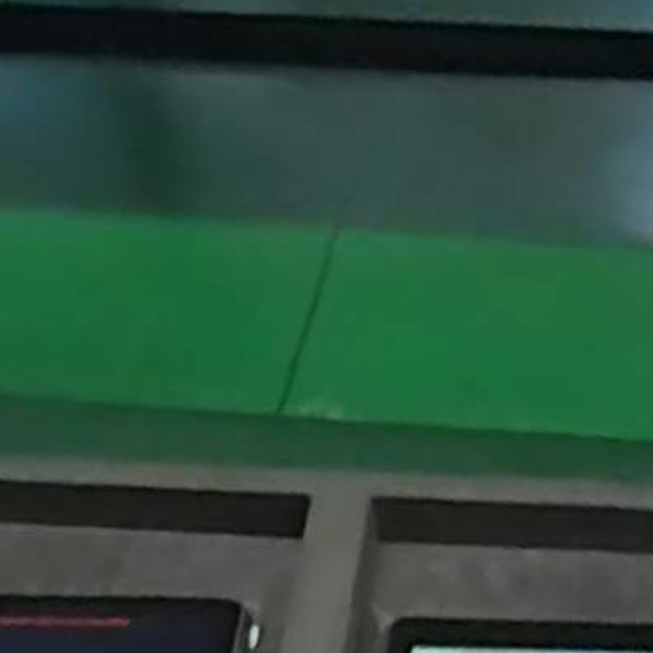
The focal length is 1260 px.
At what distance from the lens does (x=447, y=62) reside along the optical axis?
0.754 meters

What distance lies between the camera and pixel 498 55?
74.7 centimetres

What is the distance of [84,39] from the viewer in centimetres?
77.8

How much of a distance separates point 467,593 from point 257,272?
0.217 metres

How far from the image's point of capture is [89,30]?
2.563ft

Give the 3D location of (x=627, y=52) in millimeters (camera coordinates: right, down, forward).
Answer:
(174, -158, 727)

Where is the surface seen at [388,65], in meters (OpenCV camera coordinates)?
(0.038, -0.153, 0.759)

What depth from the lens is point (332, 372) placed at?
1.760 feet

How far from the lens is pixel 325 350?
0.548 meters

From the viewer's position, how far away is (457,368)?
53.4 cm

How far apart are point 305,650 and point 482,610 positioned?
0.068 metres

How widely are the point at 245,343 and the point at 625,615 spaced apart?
213 millimetres

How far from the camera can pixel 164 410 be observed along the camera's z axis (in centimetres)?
52.0

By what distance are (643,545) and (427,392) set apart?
0.427 feet

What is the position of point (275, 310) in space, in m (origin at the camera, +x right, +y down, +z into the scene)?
(-0.022, -0.006, 0.566)

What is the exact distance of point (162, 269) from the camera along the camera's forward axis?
0.587m
